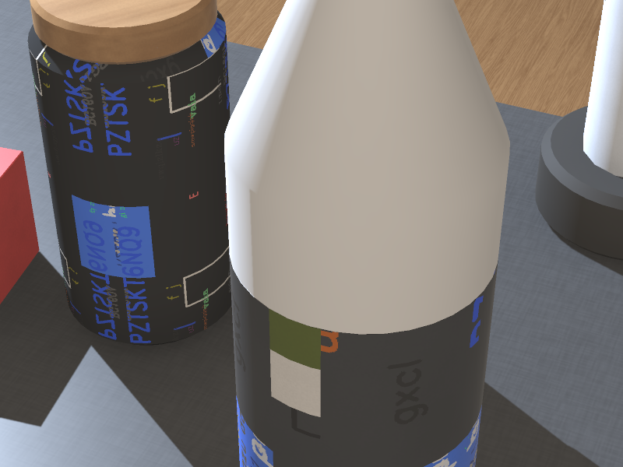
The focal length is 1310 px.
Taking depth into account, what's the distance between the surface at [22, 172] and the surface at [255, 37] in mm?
1663 mm.

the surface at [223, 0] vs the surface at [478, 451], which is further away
The surface at [223, 0].

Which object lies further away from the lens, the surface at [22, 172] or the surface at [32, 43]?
The surface at [22, 172].

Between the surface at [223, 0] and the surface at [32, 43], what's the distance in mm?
1858 mm.

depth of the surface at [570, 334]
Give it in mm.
564 mm.

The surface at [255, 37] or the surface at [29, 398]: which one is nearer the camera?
The surface at [29, 398].

